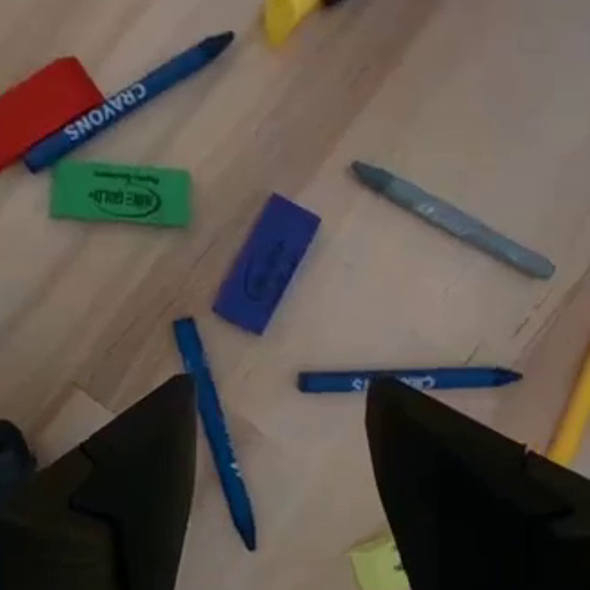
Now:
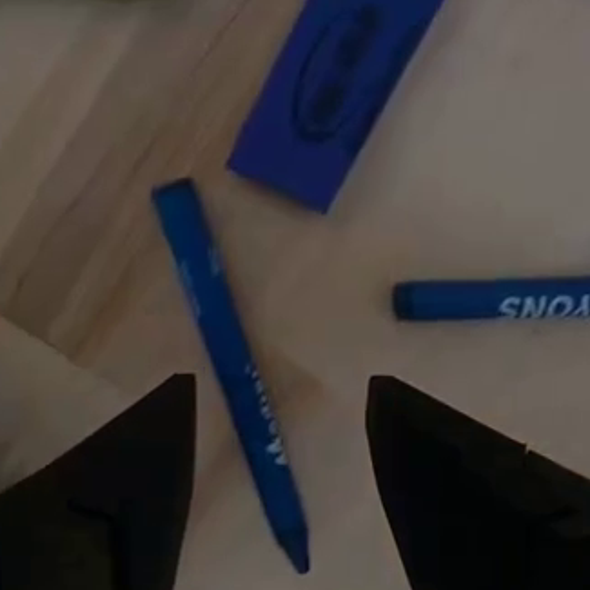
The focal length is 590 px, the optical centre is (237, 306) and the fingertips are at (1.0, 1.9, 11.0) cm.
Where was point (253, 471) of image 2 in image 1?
[222, 480]
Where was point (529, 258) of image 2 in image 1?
[367, 359]
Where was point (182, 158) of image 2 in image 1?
[187, 308]
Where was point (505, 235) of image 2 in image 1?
[354, 347]
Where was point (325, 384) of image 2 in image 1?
[264, 431]
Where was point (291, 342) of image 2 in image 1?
[243, 406]
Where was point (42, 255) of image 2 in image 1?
[108, 358]
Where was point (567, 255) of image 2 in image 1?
[386, 357]
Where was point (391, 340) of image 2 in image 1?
[296, 404]
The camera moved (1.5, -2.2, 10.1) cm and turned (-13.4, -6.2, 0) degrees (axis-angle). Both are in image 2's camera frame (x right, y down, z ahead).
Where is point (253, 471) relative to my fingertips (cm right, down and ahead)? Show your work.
Same point in image 1: (222, 480)
Lens distortion: small
With the camera's turn undone = (222, 480) rotated by (13.4, 6.2, 0) degrees = (286, 337)
Disparity in y = 337 - 471 = -134 px
Pixels from centre = 337 - 306 = 31 px
Depth = (focal length × move down - pixels from centre × move ahead) / disparity = (590 × (-2.2) - 31 × 10.1) / (-134) = (-1298 - 313.1) / (-134) = -1611.1 / (-134) = 12.0 cm
Right of the camera = (x - centre x) × depth / focal length = (253 - 237) × 12.0 / 590 = 0.3 cm
Down from the camera = (y - centre y) × depth / focal length = (471 - 306) × 12.0 / 590 = 3.4 cm
Offset = (right, down, depth) - fingertips = (0.3, 3.4, 12.0) - (1.0, 1.9, 11.0) = (-0.7, 1.5, 1.0) cm
Would the fingertips close on that exact spot? maybe
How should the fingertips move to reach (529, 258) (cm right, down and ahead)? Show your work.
Same point in image 1: (367, 359)
Lens distortion: small
With the camera's turn undone = (367, 359) rotated by (13.4, 6.2, 0) degrees = (437, 220)
Disparity in x = 437 - 529 = -92 px
Pixels from centre = 437 - 237 = 200 px
Depth = (focal length × move right - pixels from centre × move ahead) / disparity = (590 × 1.5 - 200 × 10.1) / (-92) = (885 - 2020) / (-92) = -1135 / (-92) = 12.3 cm
Right of the camera = (x - centre x) × depth / focal length = (529 - 237) × 12.3 / 590 = 6.1 cm
Down from the camera = (y - centre y) × depth / focal length = (258 - 306) × 12.3 / 590 = -1.0 cm
Offset = (right, down, depth) - fingertips = (6.1, -1.0, 12.3) - (1.0, 1.9, 11.0) = (5.1, -2.9, 1.3) cm
Would the fingertips close on that exact spot? no
